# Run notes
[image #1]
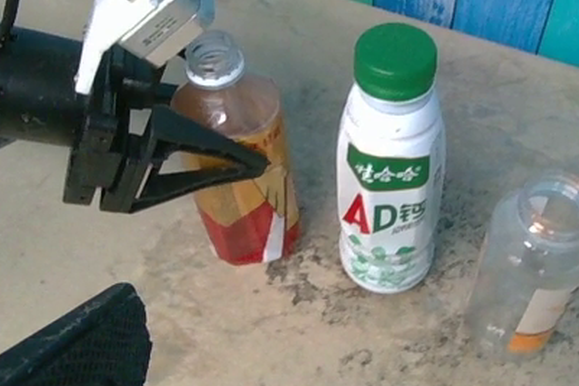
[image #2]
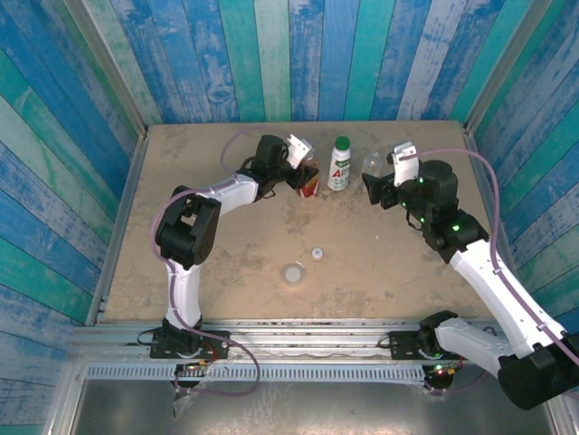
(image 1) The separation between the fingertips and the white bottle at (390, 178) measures 20.7 centimeters.
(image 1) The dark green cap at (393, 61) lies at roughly 26.5 centimeters from the camera.
